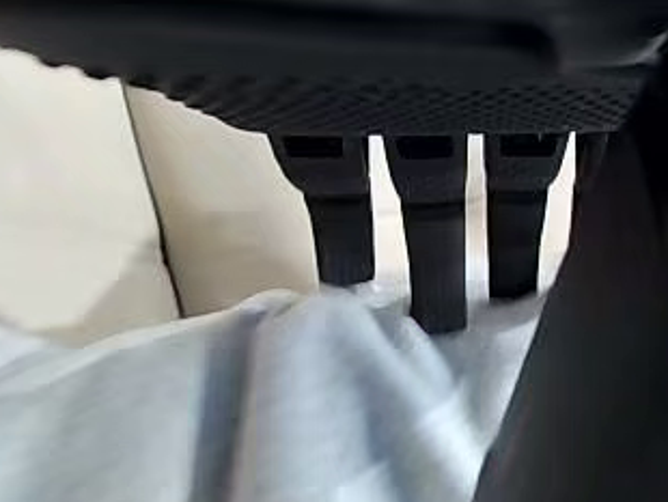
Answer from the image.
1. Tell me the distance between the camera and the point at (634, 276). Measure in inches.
about 2.5 inches
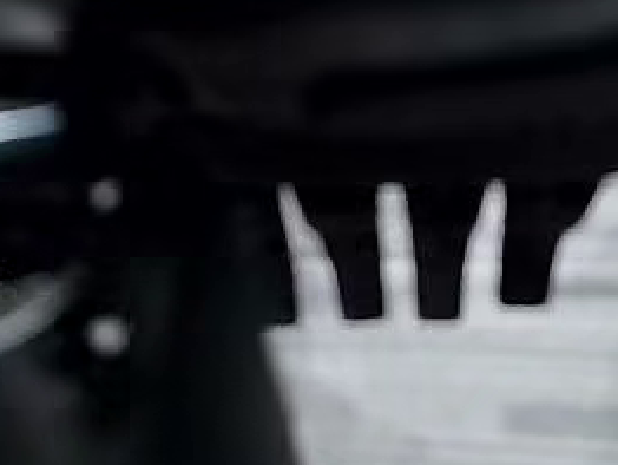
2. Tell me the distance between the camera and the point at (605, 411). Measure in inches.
about 21.6 inches
